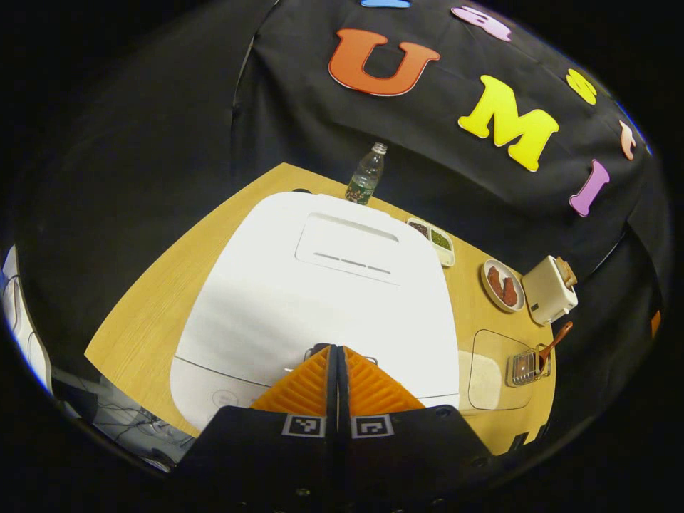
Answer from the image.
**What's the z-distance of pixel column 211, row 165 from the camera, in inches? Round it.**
25 in

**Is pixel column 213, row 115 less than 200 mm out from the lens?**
no

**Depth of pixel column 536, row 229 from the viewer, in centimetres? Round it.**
63 cm

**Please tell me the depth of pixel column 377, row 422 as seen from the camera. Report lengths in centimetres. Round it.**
6 cm

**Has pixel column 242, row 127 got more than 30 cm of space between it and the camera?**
yes

